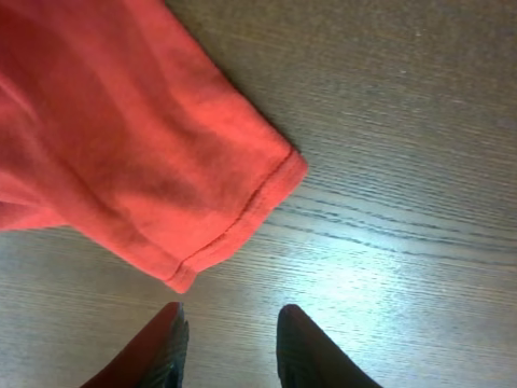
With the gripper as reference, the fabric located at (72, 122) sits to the left.
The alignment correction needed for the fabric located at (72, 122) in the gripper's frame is 7.9 cm left and 3.1 cm up.
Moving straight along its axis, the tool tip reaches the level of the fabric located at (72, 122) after 10.0 cm.
